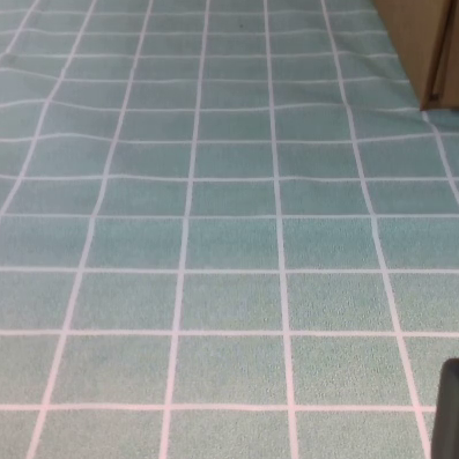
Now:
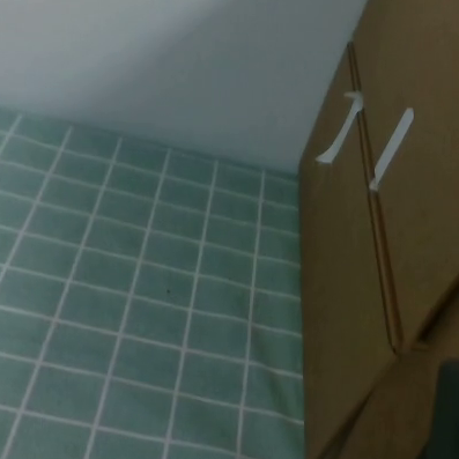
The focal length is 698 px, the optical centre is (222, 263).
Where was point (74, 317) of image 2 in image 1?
[155, 52]
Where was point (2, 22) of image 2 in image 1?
out of view
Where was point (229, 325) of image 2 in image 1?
[309, 36]
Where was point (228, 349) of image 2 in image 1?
[313, 50]
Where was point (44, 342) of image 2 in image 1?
[131, 69]
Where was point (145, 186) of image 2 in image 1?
out of view
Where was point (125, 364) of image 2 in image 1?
[214, 71]
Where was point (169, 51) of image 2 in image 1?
out of view
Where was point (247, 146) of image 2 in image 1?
out of view
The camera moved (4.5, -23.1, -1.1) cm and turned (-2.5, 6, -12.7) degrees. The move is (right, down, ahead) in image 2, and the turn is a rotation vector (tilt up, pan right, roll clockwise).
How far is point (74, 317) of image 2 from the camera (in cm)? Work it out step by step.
In image 1: (155, 52)
Lens distortion: small
With the camera's turn undone = (155, 52) rotated by (2.5, -6, 12.7) degrees = (132, -2)
Disparity in y = -2 − 317 = -319 px
Pixels from centre = -2 − 263 = -265 px
Depth = (focal length × move down − pixels from centre × move ahead) / disparity = (698 × (-23.1) − (-265) × (-1.1)) / (-319) = (-16123.8 − 291.5) / (-319) = -16415.3 / (-319) = 51.5 cm
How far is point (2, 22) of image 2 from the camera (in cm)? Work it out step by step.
In image 1: out of view, so can't triangulate
Depth ≈ 62.9 cm
